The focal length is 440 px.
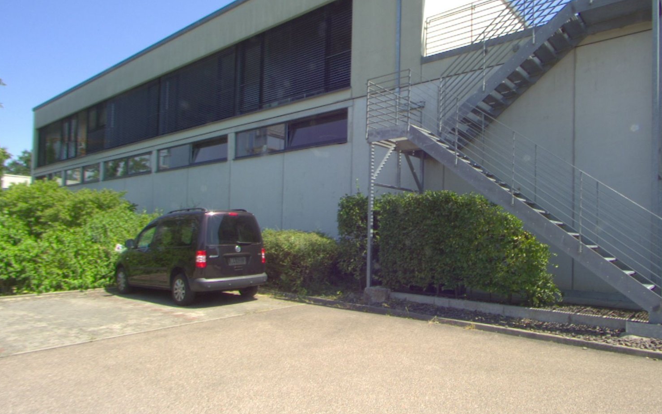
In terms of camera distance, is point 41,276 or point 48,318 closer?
point 48,318

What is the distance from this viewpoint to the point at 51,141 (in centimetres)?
3075

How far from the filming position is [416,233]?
26.1ft

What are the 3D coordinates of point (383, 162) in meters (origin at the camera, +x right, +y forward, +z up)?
(1.39, 11.55, 1.13)

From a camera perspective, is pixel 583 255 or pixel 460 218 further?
pixel 460 218

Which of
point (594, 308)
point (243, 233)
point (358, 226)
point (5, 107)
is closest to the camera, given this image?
point (594, 308)

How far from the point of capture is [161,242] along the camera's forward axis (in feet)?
31.0

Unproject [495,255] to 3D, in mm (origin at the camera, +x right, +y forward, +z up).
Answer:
(2703, 6996, -758)

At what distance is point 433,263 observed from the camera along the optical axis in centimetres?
784

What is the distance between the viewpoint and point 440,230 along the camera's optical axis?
7.65 meters

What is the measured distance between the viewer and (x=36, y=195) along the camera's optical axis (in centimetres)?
2167

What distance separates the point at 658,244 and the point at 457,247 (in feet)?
10.1

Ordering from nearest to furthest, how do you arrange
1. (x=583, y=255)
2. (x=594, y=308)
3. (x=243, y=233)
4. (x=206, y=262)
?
(x=583, y=255) → (x=594, y=308) → (x=206, y=262) → (x=243, y=233)

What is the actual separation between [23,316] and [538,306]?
8418mm

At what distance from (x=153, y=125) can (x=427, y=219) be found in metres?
16.6

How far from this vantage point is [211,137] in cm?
1722

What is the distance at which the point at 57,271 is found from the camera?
34.8 ft

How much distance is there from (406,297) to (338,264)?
2734mm

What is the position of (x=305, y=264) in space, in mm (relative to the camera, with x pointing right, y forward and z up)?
(-557, 9954, -1246)

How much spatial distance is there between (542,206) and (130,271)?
8.89m

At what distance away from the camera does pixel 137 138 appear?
72.8 feet

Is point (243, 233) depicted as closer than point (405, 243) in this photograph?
No

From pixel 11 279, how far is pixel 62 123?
2267 cm
